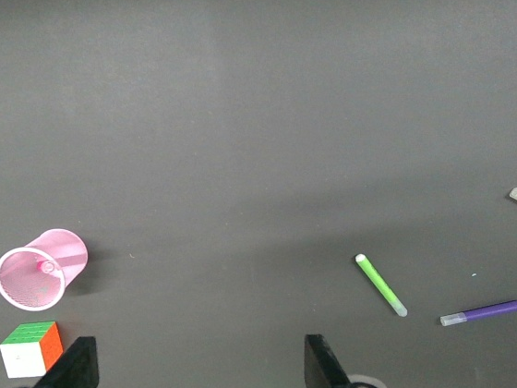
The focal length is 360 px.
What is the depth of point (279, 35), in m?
0.474
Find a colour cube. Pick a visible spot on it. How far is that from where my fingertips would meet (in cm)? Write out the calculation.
Where the fingertips would meet: pixel (201, 358), depth ≈ 16.4 cm
Colour cube: pixel (32, 348), depth ≈ 54.1 cm
Ahead = object depth - fingertip depth = 54.1 - 16.4 = 37.7 cm
Right of the fingertips ≈ -28.2 cm
Down from the fingertips ≈ 12.9 cm
Straight-line distance = √(ahead² + right² + down²) = √(37.7² + (-28.2)² + 12.9²) = 48.8 cm
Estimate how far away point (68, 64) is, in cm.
48.4
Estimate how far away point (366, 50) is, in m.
0.479
